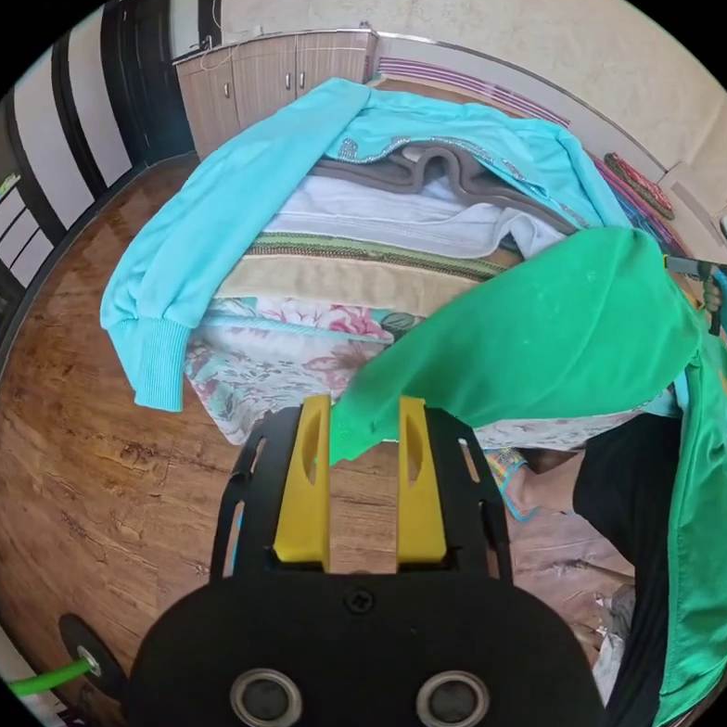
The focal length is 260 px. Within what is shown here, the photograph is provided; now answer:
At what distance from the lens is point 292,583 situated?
4.3 centimetres

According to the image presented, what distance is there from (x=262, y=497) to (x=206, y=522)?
2.540 ft

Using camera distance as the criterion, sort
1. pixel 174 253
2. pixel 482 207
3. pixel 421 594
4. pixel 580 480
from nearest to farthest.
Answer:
1. pixel 421 594
2. pixel 174 253
3. pixel 482 207
4. pixel 580 480

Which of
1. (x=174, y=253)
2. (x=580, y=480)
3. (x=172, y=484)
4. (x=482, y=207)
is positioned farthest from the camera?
(x=172, y=484)

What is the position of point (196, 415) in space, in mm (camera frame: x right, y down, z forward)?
(-529, 150, 716)

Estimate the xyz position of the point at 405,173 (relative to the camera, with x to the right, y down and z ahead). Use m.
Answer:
(0.040, -0.190, 0.224)

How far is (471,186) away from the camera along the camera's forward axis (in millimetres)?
215

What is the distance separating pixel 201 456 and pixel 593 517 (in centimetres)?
95.9

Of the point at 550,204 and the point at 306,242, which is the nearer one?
the point at 306,242

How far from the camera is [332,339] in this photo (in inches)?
7.79

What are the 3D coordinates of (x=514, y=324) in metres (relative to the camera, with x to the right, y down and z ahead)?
(0.103, -0.029, 0.162)

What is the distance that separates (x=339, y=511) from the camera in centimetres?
62.5

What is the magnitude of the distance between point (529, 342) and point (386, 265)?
0.381 feet

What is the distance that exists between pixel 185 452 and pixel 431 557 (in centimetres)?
85.5

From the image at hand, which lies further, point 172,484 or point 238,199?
point 172,484

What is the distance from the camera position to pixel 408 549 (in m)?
0.056

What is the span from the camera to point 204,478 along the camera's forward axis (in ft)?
2.084

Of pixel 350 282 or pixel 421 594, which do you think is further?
pixel 350 282

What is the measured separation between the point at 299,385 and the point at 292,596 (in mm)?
272

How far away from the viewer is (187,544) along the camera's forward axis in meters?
0.539

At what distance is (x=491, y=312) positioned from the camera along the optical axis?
16.2 centimetres

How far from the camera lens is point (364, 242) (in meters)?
0.191

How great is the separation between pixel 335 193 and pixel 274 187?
54mm
